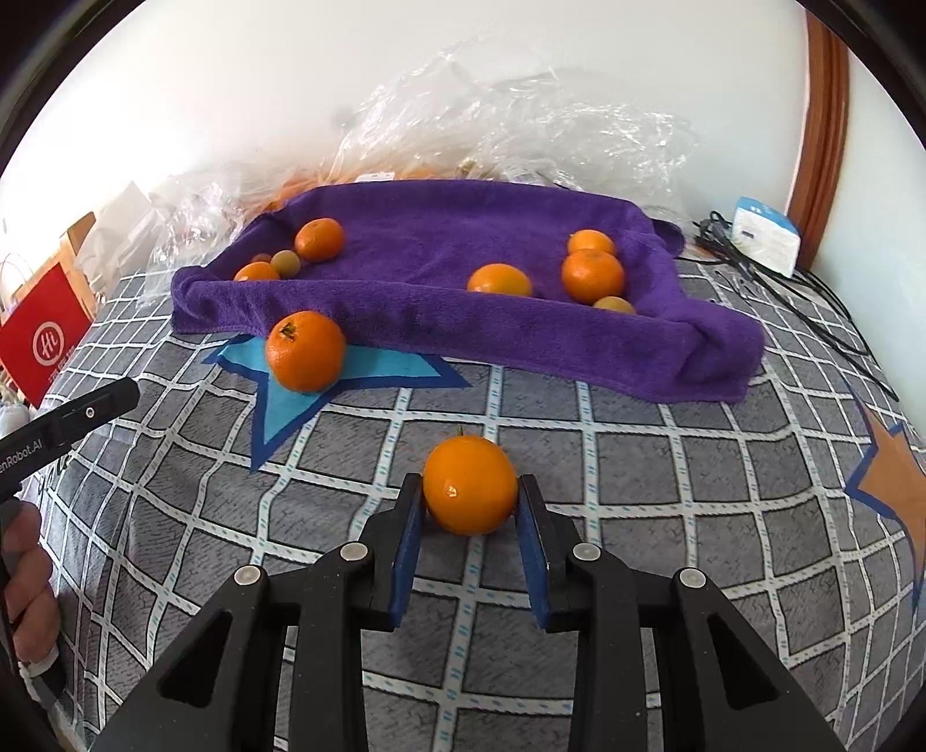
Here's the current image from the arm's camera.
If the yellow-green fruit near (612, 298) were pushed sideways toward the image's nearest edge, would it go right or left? right
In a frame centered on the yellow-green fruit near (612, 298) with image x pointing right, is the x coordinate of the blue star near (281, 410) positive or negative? negative
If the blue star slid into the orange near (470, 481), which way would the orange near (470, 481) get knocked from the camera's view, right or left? right
